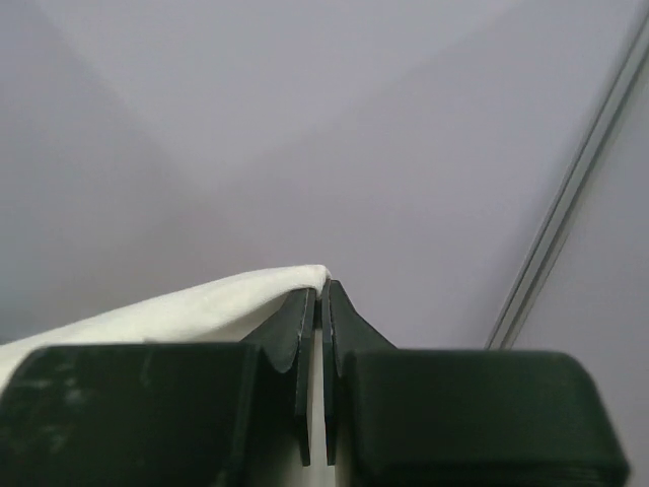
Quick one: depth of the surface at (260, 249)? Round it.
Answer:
Around 69 cm.
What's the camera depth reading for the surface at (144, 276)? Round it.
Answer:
I'd say 72 cm.
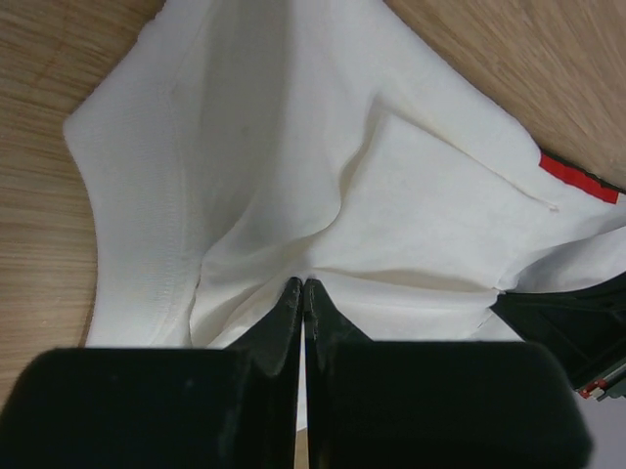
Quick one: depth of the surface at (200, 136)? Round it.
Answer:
Around 11 cm.
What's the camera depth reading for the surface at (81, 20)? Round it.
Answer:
I'd say 8 cm.
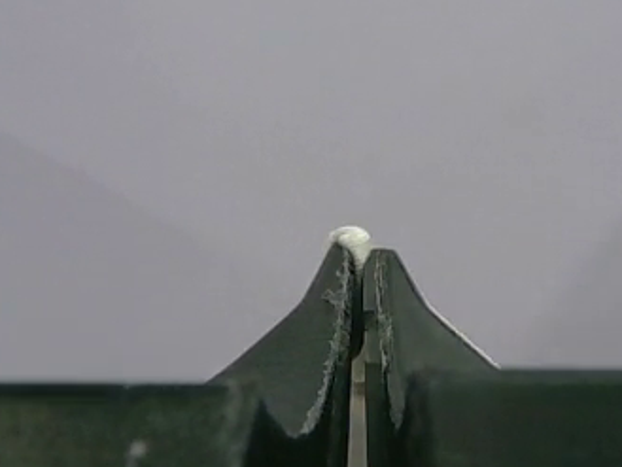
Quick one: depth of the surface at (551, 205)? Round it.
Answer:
Around 74 cm.
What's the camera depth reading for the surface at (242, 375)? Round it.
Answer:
I'd say 9 cm.
